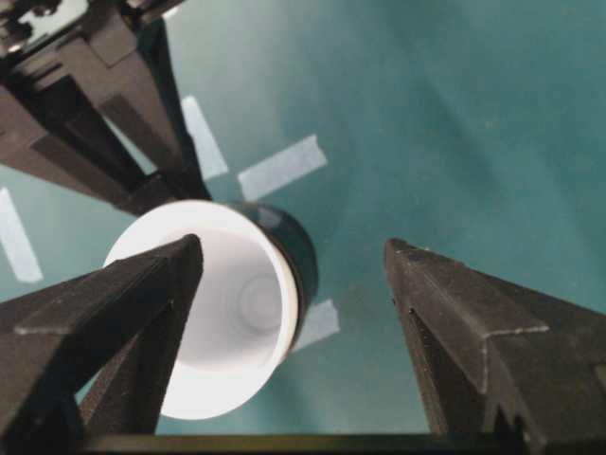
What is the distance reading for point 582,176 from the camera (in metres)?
0.318

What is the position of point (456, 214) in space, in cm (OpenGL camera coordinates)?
(8.4, 1.2, -32.8)

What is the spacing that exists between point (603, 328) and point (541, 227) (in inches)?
9.75

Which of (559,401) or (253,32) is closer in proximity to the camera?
(559,401)

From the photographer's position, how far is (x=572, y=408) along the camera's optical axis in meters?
0.072

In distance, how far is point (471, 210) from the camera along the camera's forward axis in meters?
0.327

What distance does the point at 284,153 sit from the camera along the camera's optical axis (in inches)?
13.58

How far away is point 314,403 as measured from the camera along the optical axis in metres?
0.340

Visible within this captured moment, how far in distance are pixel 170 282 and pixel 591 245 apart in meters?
0.256

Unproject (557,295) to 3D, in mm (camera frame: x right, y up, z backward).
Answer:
(134, -30, -319)

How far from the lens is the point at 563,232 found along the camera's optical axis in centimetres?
31.9

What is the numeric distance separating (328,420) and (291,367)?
0.035 meters

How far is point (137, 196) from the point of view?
21.5cm

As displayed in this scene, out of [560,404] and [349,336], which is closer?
[560,404]

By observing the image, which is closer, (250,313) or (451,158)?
(250,313)

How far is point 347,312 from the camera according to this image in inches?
13.29

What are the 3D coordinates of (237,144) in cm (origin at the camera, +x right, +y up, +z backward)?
(-3.5, 5.2, -35.0)

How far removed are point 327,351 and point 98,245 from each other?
0.484 ft

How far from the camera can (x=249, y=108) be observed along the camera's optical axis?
1.145ft

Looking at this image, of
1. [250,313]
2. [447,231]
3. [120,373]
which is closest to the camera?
[120,373]

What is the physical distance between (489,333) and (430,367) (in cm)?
4.2

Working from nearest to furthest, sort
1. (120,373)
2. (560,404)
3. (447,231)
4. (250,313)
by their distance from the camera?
(560,404)
(120,373)
(250,313)
(447,231)

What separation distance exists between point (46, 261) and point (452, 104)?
0.826ft
